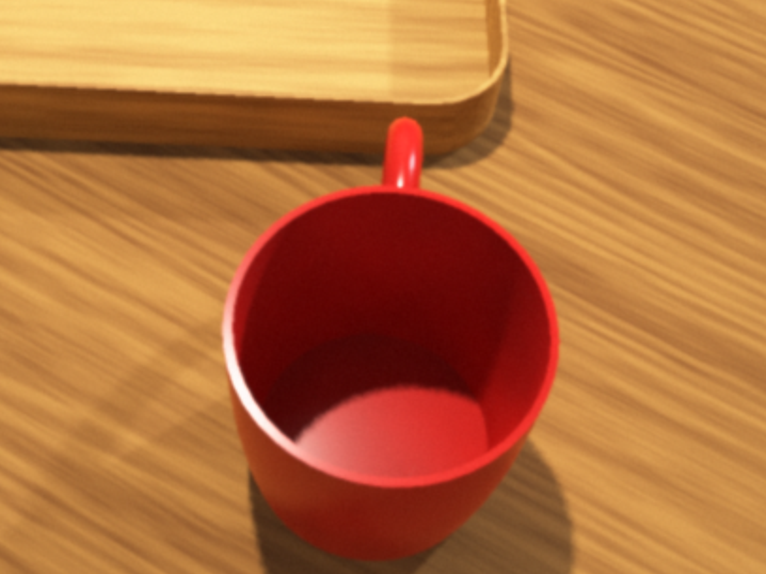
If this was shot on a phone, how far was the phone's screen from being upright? 60°
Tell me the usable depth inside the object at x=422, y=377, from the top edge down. 2.8 inches
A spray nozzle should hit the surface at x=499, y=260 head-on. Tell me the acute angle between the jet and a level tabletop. 0°
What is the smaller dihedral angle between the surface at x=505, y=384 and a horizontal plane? 85°
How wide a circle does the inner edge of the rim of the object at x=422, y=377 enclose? 3.0 inches
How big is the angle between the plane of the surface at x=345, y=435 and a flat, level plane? 0°
